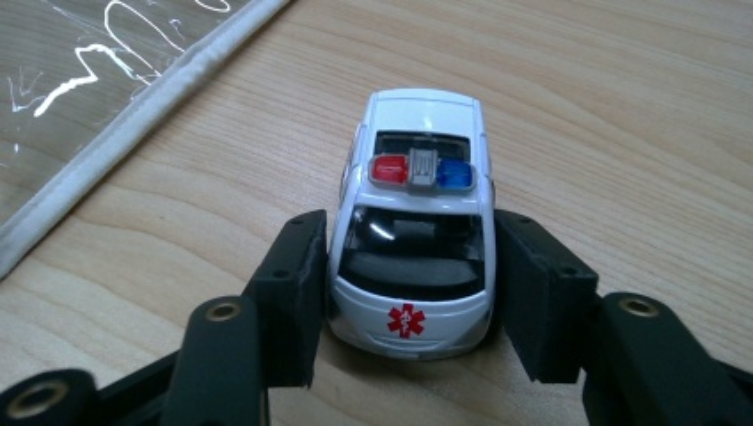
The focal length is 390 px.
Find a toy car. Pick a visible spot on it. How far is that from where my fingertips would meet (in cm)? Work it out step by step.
Where the fingertips would meet: pixel (406, 235), depth ≈ 11.2 cm
Toy car: pixel (411, 247), depth ≈ 8.1 cm
Forward = object depth - fingertip depth = 8.1 - 11.2 = -3.1 cm
Right of the fingertips ≈ -0.2 cm
Down from the fingertips ≈ 0.1 cm
Total distance = √(forward² + right² + down²) = √((-3.1)² + (-0.2)² + 0.1²) = 3.1 cm
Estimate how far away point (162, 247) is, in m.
0.117
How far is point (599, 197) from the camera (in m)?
0.126
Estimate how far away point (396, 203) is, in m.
0.081
